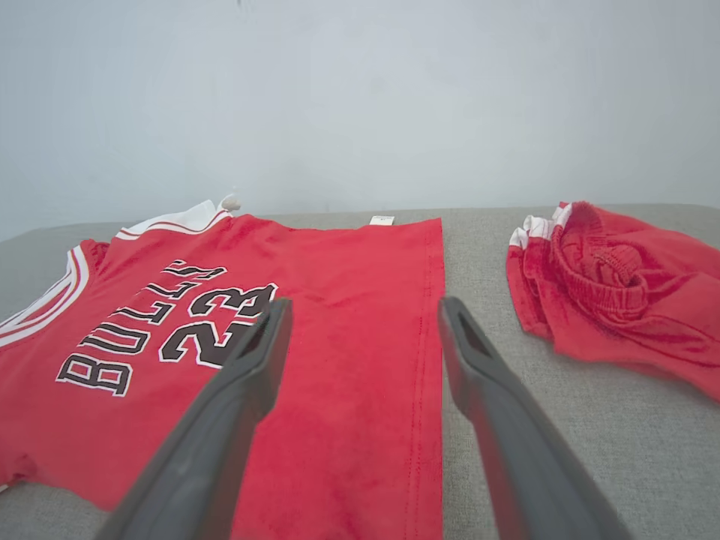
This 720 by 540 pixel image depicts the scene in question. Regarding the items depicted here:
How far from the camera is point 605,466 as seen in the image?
185mm

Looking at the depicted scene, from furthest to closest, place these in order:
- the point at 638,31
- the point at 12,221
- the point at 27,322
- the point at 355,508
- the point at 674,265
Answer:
the point at 12,221 → the point at 638,31 → the point at 27,322 → the point at 674,265 → the point at 355,508

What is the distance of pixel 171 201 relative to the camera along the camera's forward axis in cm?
69.3

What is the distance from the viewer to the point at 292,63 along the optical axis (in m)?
0.51

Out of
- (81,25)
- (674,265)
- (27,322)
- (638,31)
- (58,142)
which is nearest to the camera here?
(674,265)

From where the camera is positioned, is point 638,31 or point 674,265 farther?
point 638,31

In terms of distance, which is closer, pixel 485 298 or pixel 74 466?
pixel 74 466

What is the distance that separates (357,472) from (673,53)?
0.57m

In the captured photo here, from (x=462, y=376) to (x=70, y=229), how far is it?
2.141 ft

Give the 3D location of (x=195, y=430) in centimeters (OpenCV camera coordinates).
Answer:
(-3.0, 2.9, 6.9)

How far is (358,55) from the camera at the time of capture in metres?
0.49

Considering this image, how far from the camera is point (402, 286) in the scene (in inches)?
12.21

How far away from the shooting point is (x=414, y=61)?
480 mm

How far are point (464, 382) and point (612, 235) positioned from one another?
11.20 inches

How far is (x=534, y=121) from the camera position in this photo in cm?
49.1

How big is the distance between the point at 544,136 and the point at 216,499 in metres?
0.57

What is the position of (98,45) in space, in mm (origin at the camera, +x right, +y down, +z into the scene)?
(-390, -335, 548)

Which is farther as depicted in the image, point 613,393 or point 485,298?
point 485,298

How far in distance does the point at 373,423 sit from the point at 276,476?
5.9 cm

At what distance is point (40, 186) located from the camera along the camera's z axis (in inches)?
29.04

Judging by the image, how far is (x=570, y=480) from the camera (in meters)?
0.05

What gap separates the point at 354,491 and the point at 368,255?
0.21 m

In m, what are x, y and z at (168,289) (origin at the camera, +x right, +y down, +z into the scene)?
(-0.176, 0.018, 0.347)
